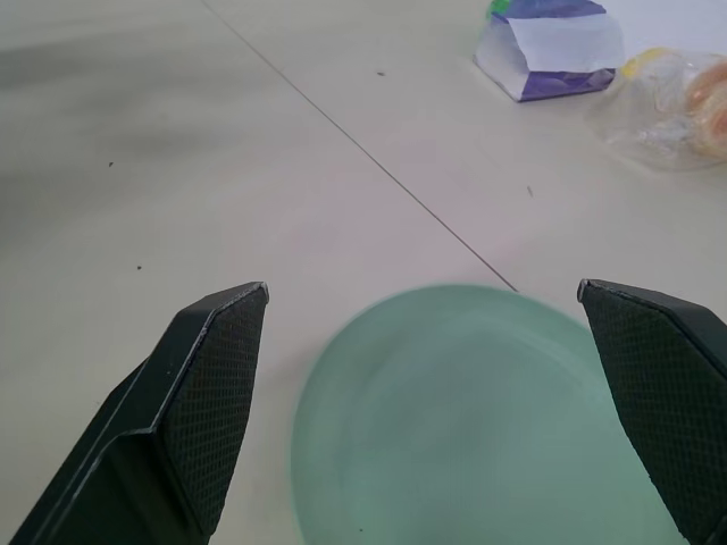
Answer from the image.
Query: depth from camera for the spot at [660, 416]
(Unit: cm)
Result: 7.5
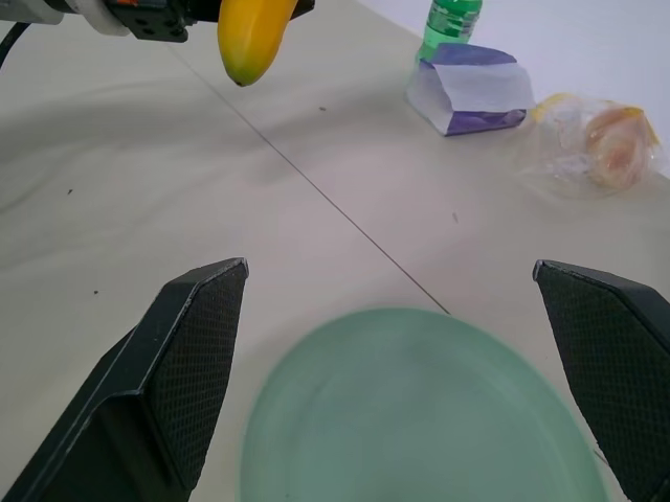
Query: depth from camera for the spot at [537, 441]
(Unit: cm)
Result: 24.9
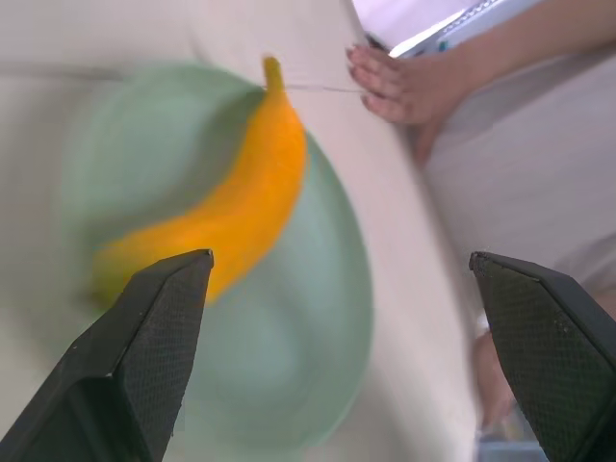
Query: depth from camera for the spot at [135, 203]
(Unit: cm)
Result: 15.7
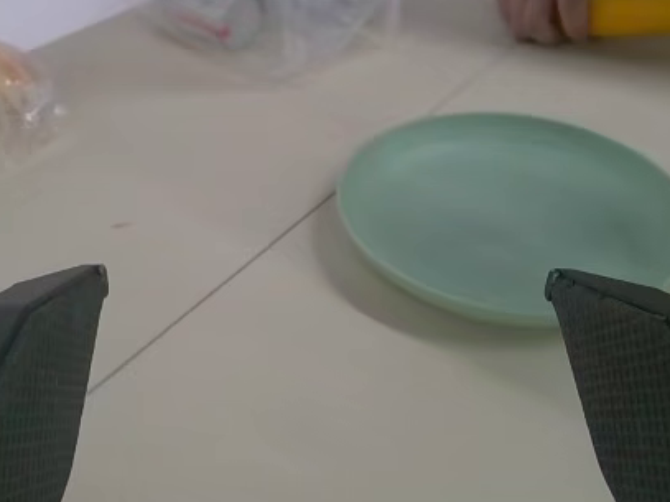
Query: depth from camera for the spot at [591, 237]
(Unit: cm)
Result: 37.5
